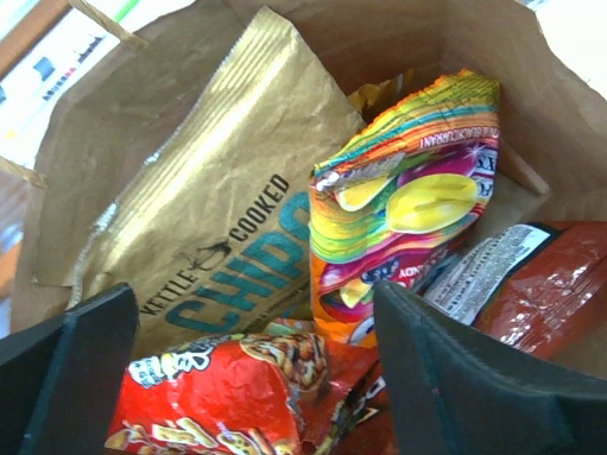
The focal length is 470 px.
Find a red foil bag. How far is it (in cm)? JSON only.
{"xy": [557, 288], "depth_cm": 17.2}
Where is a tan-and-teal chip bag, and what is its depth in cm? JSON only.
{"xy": [213, 216], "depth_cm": 21.7}
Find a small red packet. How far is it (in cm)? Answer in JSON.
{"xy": [236, 400], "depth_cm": 18.9}
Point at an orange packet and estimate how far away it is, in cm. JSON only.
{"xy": [403, 204], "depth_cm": 22.6}
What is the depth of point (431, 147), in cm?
20.8
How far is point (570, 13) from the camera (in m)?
0.372
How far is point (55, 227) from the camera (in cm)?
19.6
